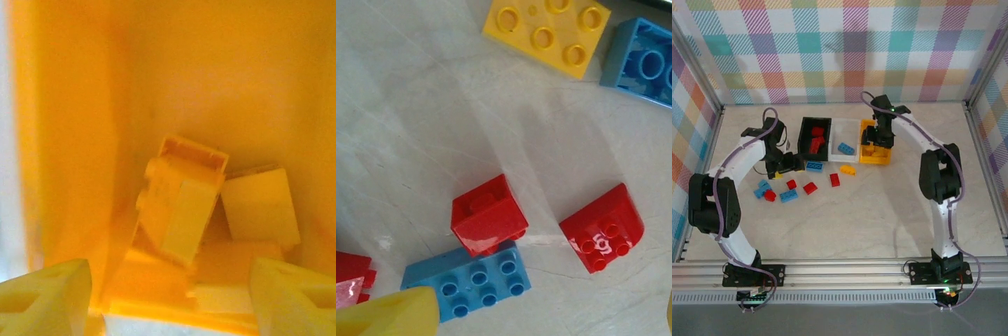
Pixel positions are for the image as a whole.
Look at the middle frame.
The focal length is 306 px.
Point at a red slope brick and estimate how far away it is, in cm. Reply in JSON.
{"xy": [602, 227], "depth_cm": 17.1}
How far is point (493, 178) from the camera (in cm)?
16.6
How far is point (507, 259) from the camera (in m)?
0.160
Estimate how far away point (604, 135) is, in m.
0.174
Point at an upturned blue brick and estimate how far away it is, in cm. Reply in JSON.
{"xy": [670, 68], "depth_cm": 14.5}
